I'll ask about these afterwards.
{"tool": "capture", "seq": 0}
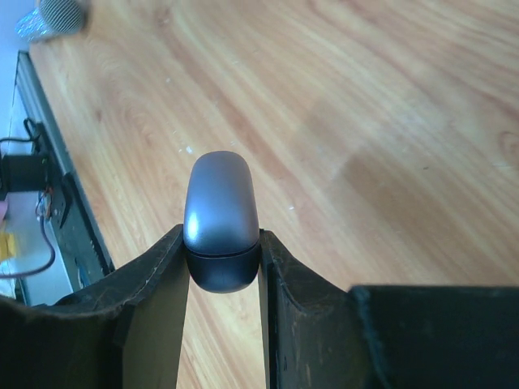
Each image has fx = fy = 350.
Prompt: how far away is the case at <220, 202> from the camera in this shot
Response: Close to 122 millimeters.

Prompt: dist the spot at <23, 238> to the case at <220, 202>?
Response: Estimated: 849 millimeters.

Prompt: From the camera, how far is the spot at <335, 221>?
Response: Approximately 199 millimeters.

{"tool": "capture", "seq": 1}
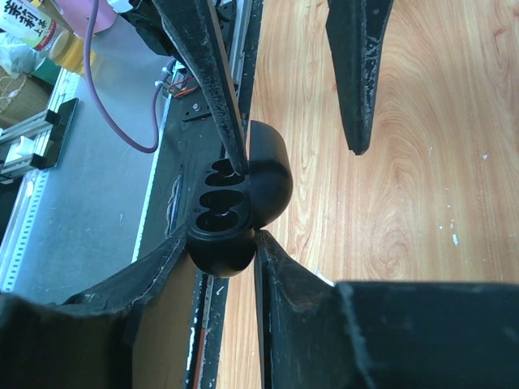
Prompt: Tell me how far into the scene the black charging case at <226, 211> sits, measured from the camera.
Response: Its depth is about 121 millimeters.

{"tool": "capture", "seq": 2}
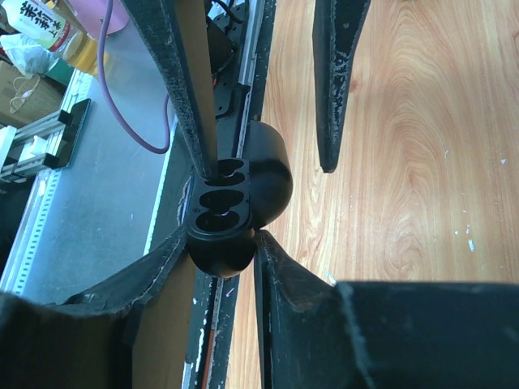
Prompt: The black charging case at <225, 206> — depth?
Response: Estimated at 114 millimeters.

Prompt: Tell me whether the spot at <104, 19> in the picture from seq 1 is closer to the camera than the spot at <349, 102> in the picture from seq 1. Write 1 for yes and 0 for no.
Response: 0

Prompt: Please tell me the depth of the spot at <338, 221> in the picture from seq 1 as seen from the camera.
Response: Estimated at 330 millimeters.

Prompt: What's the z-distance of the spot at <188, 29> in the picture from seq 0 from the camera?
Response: 280 millimeters.

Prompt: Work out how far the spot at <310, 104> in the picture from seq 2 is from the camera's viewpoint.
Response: Estimated at 402 millimeters.

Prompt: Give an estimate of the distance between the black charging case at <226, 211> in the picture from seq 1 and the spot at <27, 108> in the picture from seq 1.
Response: It comes to 3377 millimeters.

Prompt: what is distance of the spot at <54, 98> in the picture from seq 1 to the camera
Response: Estimated at 818 millimeters.

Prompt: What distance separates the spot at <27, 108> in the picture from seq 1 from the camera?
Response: It's about 2788 millimeters away.

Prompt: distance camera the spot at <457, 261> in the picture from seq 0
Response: About 158 millimeters.

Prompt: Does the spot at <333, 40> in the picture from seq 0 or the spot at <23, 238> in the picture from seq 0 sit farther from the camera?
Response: The spot at <23, 238> in the picture from seq 0 is farther.

